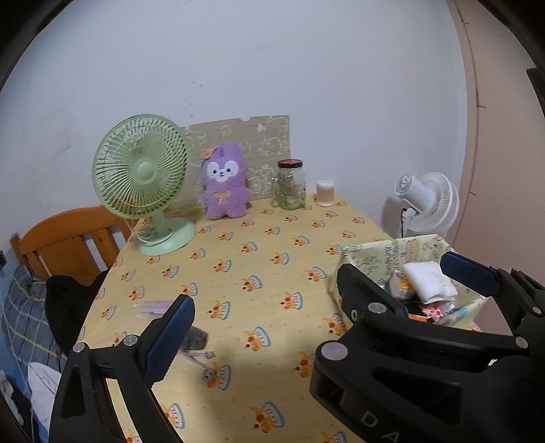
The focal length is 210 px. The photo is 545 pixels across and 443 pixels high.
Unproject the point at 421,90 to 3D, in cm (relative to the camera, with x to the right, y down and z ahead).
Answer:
(65.6, -66.0, 58.5)

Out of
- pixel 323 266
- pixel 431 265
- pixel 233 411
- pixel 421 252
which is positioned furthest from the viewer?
pixel 323 266

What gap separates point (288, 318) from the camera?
0.30m

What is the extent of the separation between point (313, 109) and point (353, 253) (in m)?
0.55

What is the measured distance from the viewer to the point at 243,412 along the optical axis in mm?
178

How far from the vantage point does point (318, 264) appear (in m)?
0.41

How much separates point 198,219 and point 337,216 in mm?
410

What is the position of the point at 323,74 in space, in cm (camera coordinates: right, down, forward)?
(16.3, -54.8, 52.8)

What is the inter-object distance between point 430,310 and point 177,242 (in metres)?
0.55

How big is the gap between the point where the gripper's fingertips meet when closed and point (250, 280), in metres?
0.25

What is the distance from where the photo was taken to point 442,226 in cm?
58.6

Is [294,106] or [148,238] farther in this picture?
[294,106]

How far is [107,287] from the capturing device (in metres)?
0.36

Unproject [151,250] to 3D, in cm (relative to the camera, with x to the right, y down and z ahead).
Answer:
(-30.9, 3.1, 46.1)

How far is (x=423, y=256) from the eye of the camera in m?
0.30

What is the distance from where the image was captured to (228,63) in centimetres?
45.9

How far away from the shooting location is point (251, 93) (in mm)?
529

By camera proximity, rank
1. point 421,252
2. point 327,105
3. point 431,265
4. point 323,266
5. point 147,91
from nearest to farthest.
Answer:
point 431,265 → point 421,252 → point 323,266 → point 147,91 → point 327,105

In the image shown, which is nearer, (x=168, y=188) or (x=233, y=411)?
(x=233, y=411)

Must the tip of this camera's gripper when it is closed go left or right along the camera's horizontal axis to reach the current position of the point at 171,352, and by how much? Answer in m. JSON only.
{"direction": "left", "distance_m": 0.048}

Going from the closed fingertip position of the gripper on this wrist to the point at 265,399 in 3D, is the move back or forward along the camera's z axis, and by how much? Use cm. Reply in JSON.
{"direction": "forward", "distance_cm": 6.3}

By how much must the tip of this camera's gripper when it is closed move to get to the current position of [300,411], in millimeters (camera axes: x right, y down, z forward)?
(29, 162, 47)

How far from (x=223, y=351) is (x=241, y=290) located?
0.406 feet

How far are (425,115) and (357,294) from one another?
104.7 cm

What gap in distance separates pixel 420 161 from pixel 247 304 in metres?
0.98

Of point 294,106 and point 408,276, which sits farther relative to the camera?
point 294,106

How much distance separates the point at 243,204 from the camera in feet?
1.97
